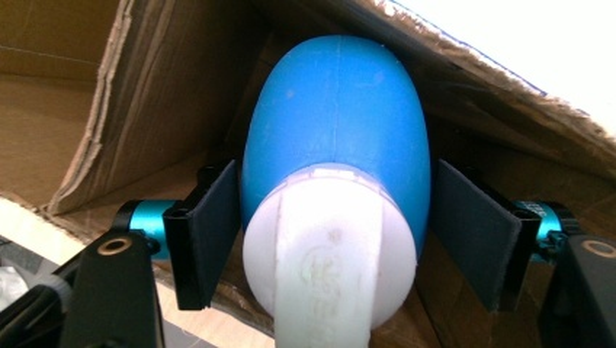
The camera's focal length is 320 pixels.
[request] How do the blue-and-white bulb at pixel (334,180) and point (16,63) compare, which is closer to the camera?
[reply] the blue-and-white bulb at pixel (334,180)
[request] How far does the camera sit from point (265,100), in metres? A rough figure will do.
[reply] 0.08 metres
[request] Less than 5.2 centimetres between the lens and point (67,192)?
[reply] no
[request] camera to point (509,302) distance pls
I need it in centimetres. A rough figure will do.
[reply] 7 centimetres
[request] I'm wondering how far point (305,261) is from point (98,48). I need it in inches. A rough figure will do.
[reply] 9 inches
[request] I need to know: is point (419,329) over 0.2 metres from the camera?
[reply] no
